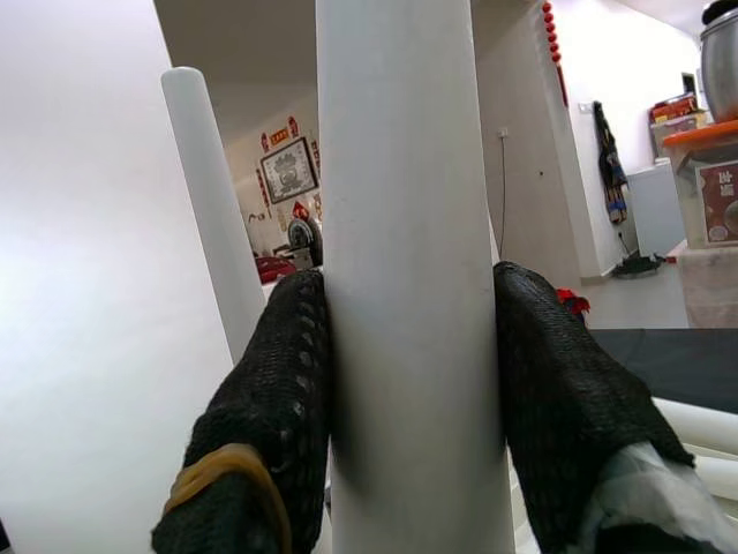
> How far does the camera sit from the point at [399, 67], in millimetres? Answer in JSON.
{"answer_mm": 75}
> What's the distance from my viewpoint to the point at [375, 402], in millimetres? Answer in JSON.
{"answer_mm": 76}
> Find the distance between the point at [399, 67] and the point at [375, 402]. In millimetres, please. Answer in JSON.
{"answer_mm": 55}
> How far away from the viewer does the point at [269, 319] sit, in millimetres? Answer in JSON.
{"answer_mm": 78}
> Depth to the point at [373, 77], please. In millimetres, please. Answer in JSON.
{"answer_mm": 76}
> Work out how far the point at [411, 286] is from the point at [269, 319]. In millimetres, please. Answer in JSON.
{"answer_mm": 25}
